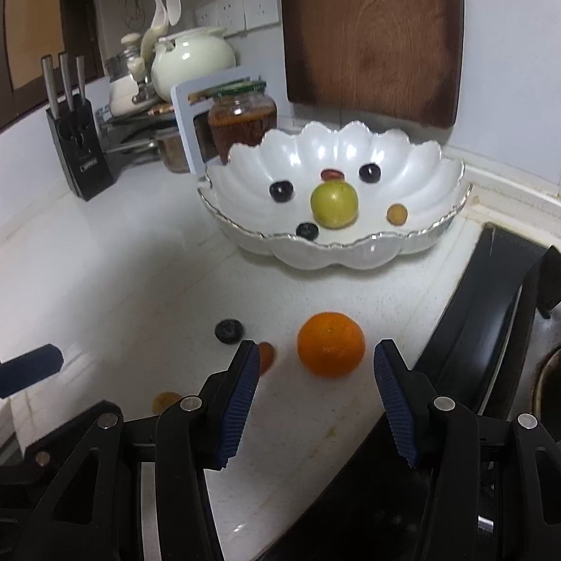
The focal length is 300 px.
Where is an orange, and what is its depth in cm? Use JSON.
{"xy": [330, 343], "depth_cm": 18.1}
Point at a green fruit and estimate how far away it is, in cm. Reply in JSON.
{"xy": [335, 200], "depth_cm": 28.0}
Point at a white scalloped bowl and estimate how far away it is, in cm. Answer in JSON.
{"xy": [423, 180], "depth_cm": 33.9}
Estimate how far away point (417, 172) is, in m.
0.351
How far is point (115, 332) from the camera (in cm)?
23.1
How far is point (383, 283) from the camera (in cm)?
25.9
